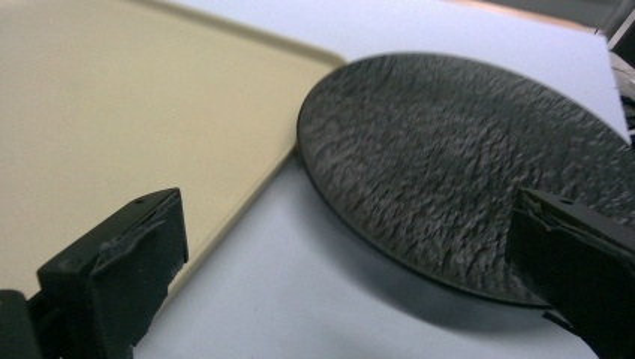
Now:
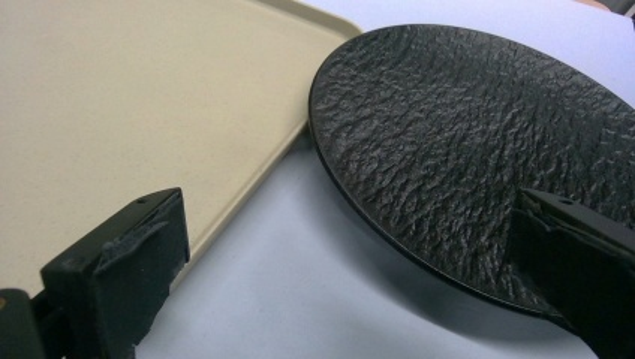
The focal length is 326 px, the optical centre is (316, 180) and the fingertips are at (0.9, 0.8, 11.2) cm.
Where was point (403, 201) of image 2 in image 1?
[383, 208]
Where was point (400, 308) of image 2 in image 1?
[381, 303]
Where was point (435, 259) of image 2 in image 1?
[409, 257]
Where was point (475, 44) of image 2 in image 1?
[451, 68]
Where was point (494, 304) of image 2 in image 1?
[467, 296]
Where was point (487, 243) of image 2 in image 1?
[461, 242]
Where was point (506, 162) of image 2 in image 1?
[482, 171]
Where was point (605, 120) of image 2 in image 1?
[574, 129]
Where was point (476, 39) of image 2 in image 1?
[452, 64]
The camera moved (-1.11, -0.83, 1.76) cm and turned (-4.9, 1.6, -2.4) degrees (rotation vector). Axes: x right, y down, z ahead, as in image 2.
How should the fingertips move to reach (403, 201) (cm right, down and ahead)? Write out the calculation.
In image 1: (383, 208)
Lens distortion: small
Corrected for the turn = (383, 208) rotated by (4.9, -1.6, 2.4) degrees = (373, 183)
Disparity in x = 373 - 403 = -30 px
Pixels from centre = 373 - 316 = 57 px
Depth = (focal length * move right - pixels from centre * move ahead) / disparity = (326 * (-1.11) - 57 * 1.76) / (-30) = (-361.86 - 100.32) / (-30) = -462.18 / (-30) = 15.4 cm
Right of the camera = (x - centre x) * depth / focal length = (403 - 316) * 15.4 / 326 = 4.1 cm
Down from the camera = (y - centre y) * depth / focal length = (201 - 180) * 15.4 / 326 = 1.0 cm
From the fingertips = (right, down, depth) - fingertips = (4.1, 1.0, 15.4) - (0.9, 0.8, 11.2) = (3.2, 0.2, 4.2) cm
Between the fingers? no
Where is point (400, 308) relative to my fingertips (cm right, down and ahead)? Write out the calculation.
In image 1: (381, 303)
Lens distortion: small
Corrected for the turn = (381, 303) rotated by (4.9, -1.6, 2.4) degrees = (365, 274)
Disparity in x = 365 - 400 = -35 px
Pixels from centre = 365 - 316 = 49 px
Depth = (focal length * move right - pixels from centre * move ahead) / disparity = (326 * (-1.11) - 49 * 1.76) / (-35) = (-361.86 - 86.24) / (-35) = -448.1 / (-35) = 12.8 cm
Right of the camera = (x - centre x) * depth / focal length = (400 - 316) * 12.8 / 326 = 3.3 cm
Down from the camera = (y - centre y) * depth / focal length = (308 - 180) * 12.8 / 326 = 5.0 cm
From the fingertips = (right, down, depth) - fingertips = (3.3, 5.0, 12.8) - (0.9, 0.8, 11.2) = (2.4, 4.2, 1.6) cm
Between the fingers? no
